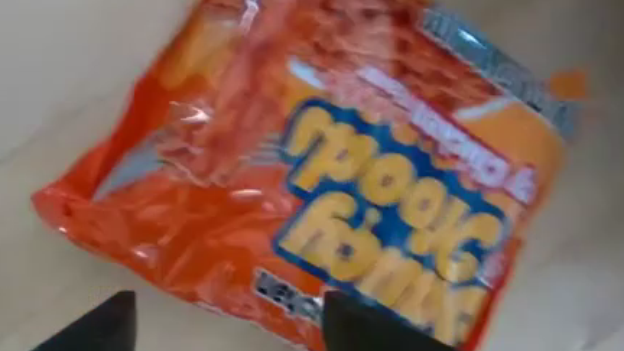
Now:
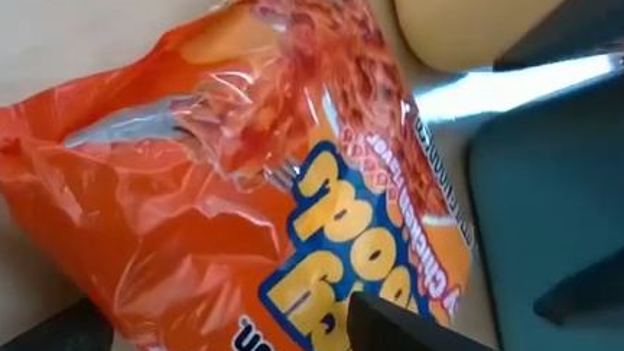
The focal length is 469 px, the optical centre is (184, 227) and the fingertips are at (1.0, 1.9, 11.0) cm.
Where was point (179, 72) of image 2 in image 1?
[159, 103]
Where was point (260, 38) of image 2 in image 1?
[214, 43]
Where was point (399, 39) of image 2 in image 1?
out of view
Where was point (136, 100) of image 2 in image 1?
[135, 139]
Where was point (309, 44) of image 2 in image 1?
[260, 28]
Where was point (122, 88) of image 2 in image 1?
[124, 132]
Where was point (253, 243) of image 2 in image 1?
[252, 215]
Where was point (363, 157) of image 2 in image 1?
[356, 93]
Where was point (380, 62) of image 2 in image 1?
out of view
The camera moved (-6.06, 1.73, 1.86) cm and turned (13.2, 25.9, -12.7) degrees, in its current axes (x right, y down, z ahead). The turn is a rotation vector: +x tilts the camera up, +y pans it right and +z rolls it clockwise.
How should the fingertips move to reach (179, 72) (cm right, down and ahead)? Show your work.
In image 1: (159, 103)
Lens distortion: small
With the camera's turn undone = (159, 103) rotated by (-13.2, -25.9, 12.7) degrees = (-49, 179)
Parallax in x = -49 − 179 = -228 px
Pixels from centre = -49 − 184 = -233 px
Depth = (focal length × move right − pixels from centre × move ahead) / parallax = (469 × (-6.06) − (-233) × 1.86) / (-228) = (-2842.14 − (-433.38)) / (-228) = -2408.76 / (-228) = 10.6 cm
Right of the camera = (x − centre x) × depth / focal length = (179 − 184) × 10.6 / 469 = -0.1 cm
Down from the camera = (y − centre y) × depth / focal length = (72 − 227) × 10.6 / 469 = -3.5 cm
From the fingertips = (right, down, depth) − fingertips = (-0.1, -3.5, 10.6) − (1.0, 1.9, 11.0) = (-1.1, -5.4, -0.4) cm
Is that point where the fingertips would close? no
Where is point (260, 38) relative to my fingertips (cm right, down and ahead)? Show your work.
In image 1: (214, 43)
Lens distortion: small
With the camera's turn undone = (214, 43) rotated by (-13.2, -25.9, 12.7) degrees = (28, 140)
Parallax in x = 28 − 260 = -232 px
Pixels from centre = 28 − 184 = -156 px
Depth = (focal length × move right − pixels from centre × move ahead) / parallax = (469 × (-6.06) − (-156) × 1.86) / (-232) = (-2842.14 − (-290.16)) / (-232) = -2551.98 / (-232) = 11.0 cm
Right of the camera = (x − centre x) × depth / focal length = (260 − 184) × 11.0 / 469 = 1.8 cm
Down from the camera = (y − centre y) × depth / focal length = (38 − 227) × 11.0 / 469 = -4.4 cm
From the fingertips = (right, down, depth) − fingertips = (1.8, -4.4, 11.0) − (1.0, 1.9, 11.0) = (0.8, -6.3, 0.0) cm
Is that point where the fingertips would close? no
